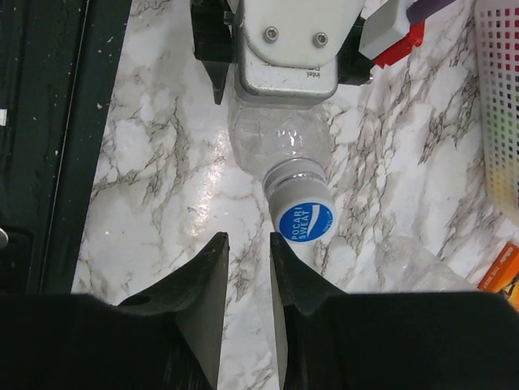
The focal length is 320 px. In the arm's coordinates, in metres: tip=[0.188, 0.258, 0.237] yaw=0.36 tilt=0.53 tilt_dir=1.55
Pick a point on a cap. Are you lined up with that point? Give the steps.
Cap: pixel (302, 207)
Going straight down, the gripper lands at: (211, 141)
Gap right in the image ≈ 0.022 m
Gap up in the image ≈ 0.018 m, after correcting for the viewing angle (in raw pixels, the point is below the landing spot)
Image right, in the arm's axes = (cos(yaw), sin(yaw)) = (cos(0.36), sin(0.36)) = (0.936, 0.352)
Image up, in the arm's axes = (-sin(yaw), cos(yaw)) = (-0.352, 0.936)
Move = gap right * image right + gap up * image up = 0.022 * (0.936, 0.352) + 0.018 * (-0.352, 0.936) = (0.014, 0.025) m
Goal = tip + move = (0.188, 0.258) + (0.014, 0.025) = (0.202, 0.283) m
Distance to move = sqrt(0.014^2 + 0.025^2) = 0.029 m
Lined up (within 0.02 m)? 0.029 >= 0.02, so no
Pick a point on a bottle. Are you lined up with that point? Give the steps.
Bottle: pixel (280, 144)
Going straight down, the gripper lands at: (211, 141)
Gap right in the image ≈ 0.021 m
Gap up in the image ≈ 0.039 m
Image right, in the arm's axes = (cos(yaw), sin(yaw)) = (cos(0.36), sin(0.36)) = (0.936, 0.352)
Image up, in the arm's axes = (-sin(yaw), cos(yaw)) = (-0.352, 0.936)
Move = gap right * image right + gap up * image up = 0.021 * (0.936, 0.352) + 0.039 * (-0.352, 0.936) = (0.006, 0.044) m
Goal = tip + move = (0.188, 0.258) + (0.006, 0.044) = (0.194, 0.302) m
Distance to move = sqrt(0.006^2 + 0.044^2) = 0.044 m
Lined up (within 0.02 m)? 0.044 >= 0.02, so no
